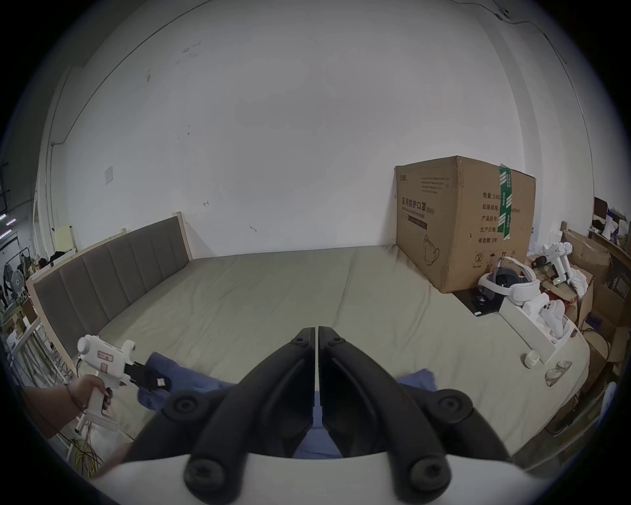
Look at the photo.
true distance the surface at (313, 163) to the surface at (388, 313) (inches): 35.4
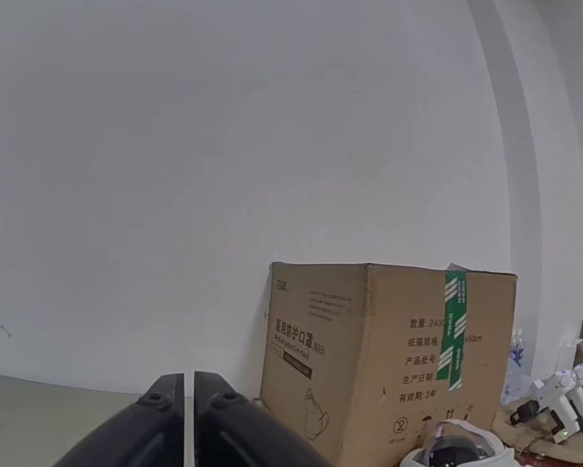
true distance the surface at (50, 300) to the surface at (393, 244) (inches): 53.5
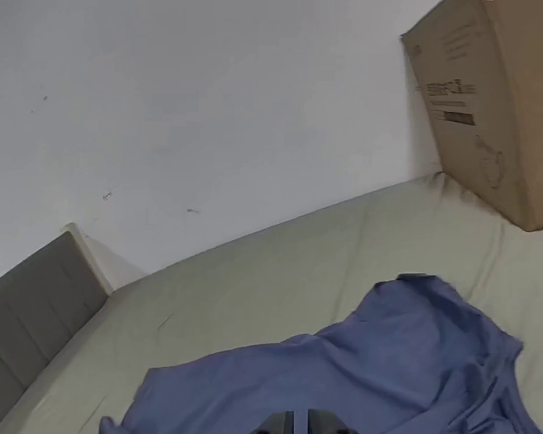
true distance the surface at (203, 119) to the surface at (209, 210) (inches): 13.7
